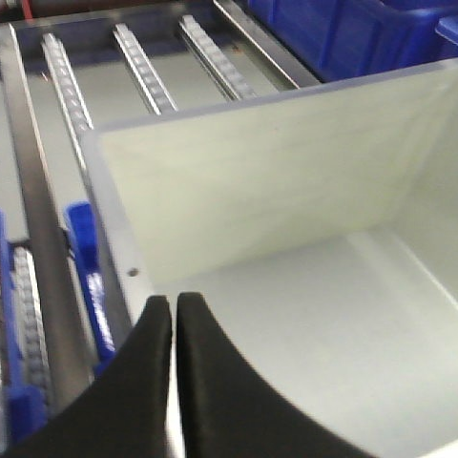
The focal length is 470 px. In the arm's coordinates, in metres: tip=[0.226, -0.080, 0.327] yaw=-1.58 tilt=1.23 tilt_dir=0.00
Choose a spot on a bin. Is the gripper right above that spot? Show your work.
Bin: pixel (261, 191)
Spot straight below the gripper: below the picture
Gap right in the picture ≈ 0.090 m
Gap up in the picture ≈ 0.289 m
Picture right, in the arm's axes = (cos(yaw), sin(yaw)) = (cos(-1.58), sin(-1.58)) = (-0.009, -1.000)
Picture up, in the arm's axes = (-sin(yaw), cos(yaw)) = (1.000, -0.009)
Move = gap right * picture right + gap up * picture up = 0.090 * (-0.009, -1.000) + 0.289 * (1.000, -0.009) = (0.288, -0.093) m
Target = tip + move = (0.226, -0.080) + (0.288, -0.093) = (0.514, -0.173) m
Distance to move = sqrt(0.288^2 + (-0.093)^2) = 0.303 m
Lined up (within 0.02 m)? 0.303 >= 0.02, so no
